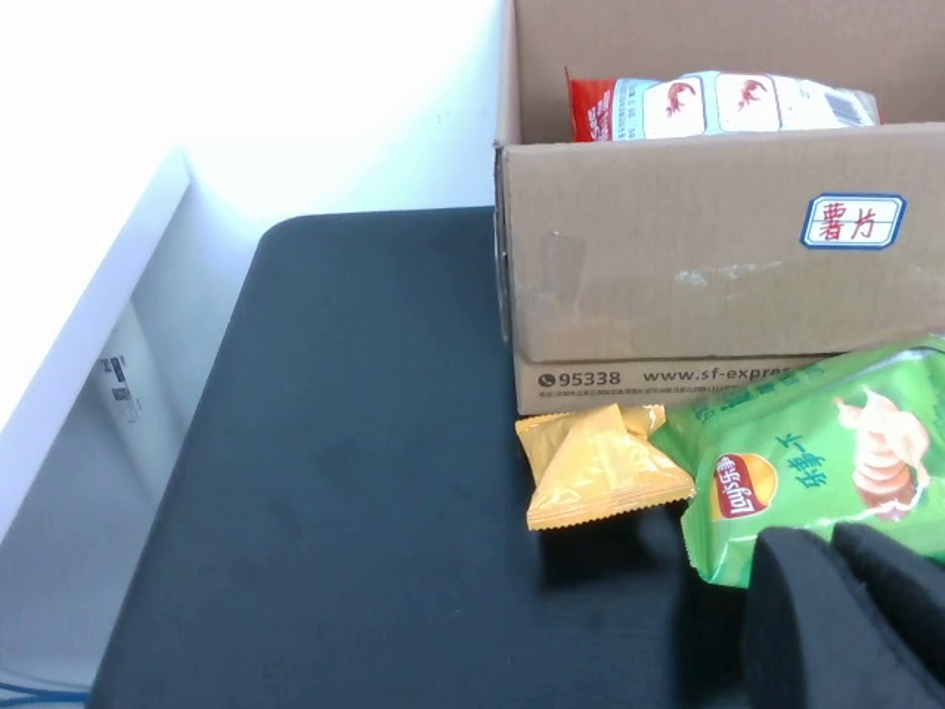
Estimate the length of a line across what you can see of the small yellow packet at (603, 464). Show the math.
Actual span ≈ 5.0 cm
Opposite edges: (594, 409), (612, 516)
Apparent span = √((612 − 594)² + (516 − 409)²) = 109 px
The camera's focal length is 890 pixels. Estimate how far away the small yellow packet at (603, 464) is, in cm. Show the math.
Distance from the camera = focal length × actual span / apparent span = 890 × 5.0 / 109 = 40.8 cm
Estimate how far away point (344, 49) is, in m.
0.557
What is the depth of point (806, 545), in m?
0.103
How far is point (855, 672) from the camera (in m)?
0.077
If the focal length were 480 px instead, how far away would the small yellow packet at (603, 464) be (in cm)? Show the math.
Distance from the camera = focal length × actual span / apparent span = 480 × 5.0 / 109 = 22.0 cm
